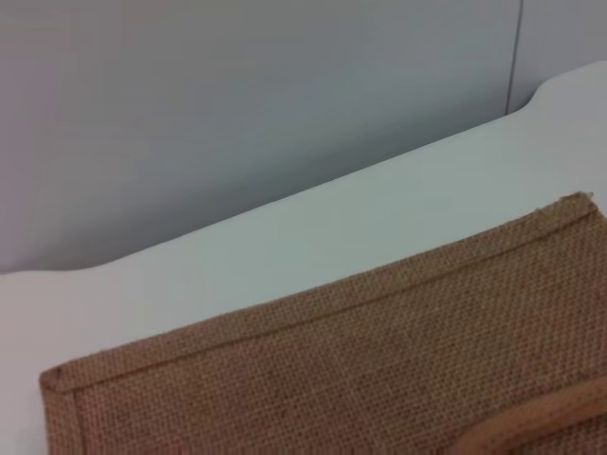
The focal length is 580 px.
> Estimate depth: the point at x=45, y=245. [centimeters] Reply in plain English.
The point at x=45, y=245 appears at a camera distance of 34.9 cm.
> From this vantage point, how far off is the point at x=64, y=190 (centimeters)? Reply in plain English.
The point at x=64, y=190 sits 33.2 cm from the camera.
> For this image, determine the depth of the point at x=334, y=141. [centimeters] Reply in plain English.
The z-distance from the camera to the point at x=334, y=141 is 38.5 cm.
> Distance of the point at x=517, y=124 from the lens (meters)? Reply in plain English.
Along the camera's viewing axis, the point at x=517, y=124 is 0.395 m out.
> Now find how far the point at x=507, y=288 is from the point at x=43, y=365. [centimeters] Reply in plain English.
The point at x=507, y=288 lies at a distance from the point at x=43, y=365 of about 22.6 cm.
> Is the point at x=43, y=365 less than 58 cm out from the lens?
yes
